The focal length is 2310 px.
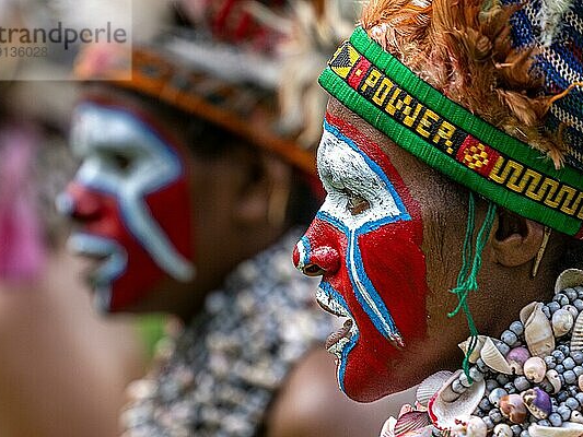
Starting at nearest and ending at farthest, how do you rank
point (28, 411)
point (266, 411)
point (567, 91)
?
point (567, 91) → point (266, 411) → point (28, 411)

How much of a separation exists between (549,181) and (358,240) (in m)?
0.32

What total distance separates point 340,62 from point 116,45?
373cm

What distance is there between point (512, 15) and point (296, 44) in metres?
2.73

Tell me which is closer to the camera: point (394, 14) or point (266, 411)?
point (394, 14)

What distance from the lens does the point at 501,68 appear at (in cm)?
335

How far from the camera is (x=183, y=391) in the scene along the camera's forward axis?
6958 millimetres

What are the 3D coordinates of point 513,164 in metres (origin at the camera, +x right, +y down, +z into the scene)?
(0.33, -0.08, 3.39)

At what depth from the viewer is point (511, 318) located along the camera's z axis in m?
3.55

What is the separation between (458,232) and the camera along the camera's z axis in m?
3.46

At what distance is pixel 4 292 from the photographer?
9.49 meters

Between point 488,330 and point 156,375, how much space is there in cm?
373

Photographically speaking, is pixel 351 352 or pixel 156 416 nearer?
pixel 351 352

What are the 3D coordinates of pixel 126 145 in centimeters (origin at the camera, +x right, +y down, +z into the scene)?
(-51, -22, 712)

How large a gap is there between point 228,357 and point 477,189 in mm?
3435

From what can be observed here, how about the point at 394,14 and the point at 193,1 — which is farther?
the point at 193,1

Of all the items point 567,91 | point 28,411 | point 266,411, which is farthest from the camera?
point 28,411

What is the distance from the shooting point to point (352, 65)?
354cm

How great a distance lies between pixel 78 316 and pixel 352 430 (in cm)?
420

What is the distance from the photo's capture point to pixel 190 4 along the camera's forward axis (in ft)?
23.6

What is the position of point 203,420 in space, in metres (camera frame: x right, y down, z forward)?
(-0.25, 0.59, 6.71)

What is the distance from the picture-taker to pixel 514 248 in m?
3.48

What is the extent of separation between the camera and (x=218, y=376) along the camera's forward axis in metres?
6.73
